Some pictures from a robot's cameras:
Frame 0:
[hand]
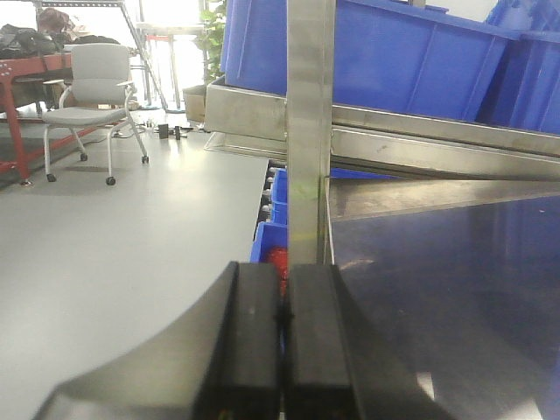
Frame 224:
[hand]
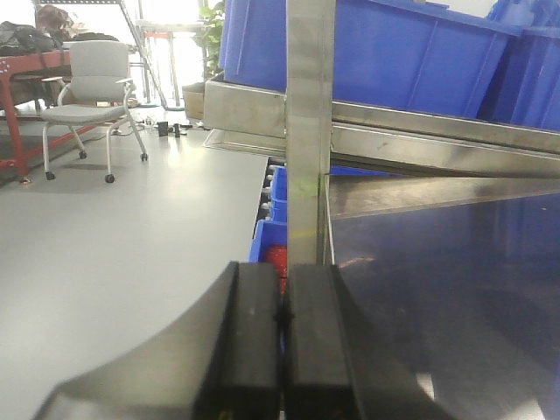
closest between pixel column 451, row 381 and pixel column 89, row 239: pixel column 451, row 381
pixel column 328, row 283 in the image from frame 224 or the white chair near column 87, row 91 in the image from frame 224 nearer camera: pixel column 328, row 283 in the image from frame 224
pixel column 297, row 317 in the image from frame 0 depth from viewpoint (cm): 8.9
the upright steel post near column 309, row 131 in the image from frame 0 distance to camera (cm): 60.4
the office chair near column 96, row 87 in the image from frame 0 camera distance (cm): 280.9
